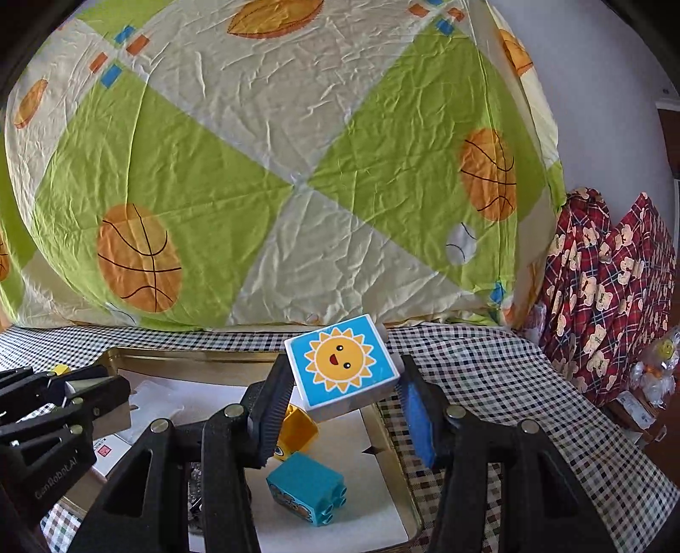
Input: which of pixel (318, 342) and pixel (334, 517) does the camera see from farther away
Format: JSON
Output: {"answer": "pixel (334, 517)"}
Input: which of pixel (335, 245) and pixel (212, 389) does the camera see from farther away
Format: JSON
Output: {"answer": "pixel (335, 245)"}
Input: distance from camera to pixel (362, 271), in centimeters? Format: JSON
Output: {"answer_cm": 35.8}
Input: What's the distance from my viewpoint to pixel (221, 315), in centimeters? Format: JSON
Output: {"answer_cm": 33.7}
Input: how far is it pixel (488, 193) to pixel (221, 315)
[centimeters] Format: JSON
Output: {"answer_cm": 44.8}
